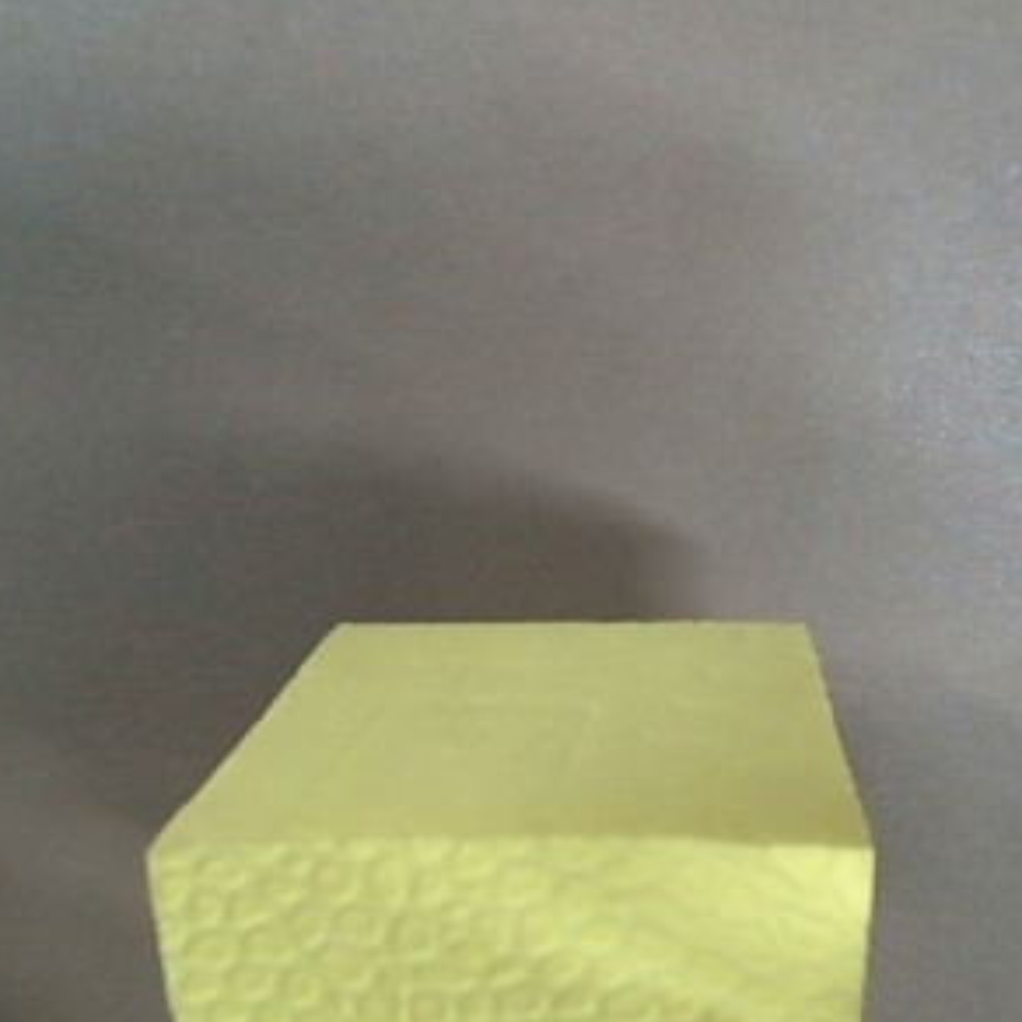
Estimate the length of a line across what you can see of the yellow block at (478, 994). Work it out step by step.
True span ≈ 5.8 cm
Edges: (169, 994), (859, 994)
Span in pixels = 859 - 169 = 690 px
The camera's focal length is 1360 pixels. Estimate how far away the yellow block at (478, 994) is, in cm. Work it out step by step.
Depth = focal length × true span / span in pixels = 1360 × 5.8 / 690 = 11.4 cm
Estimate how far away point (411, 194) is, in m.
0.204
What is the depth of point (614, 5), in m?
0.198
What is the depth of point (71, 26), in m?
0.202
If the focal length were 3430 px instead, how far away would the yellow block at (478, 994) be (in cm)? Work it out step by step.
Depth = focal length × true span / span in pixels = 3430 × 5.8 / 690 = 28.8 cm
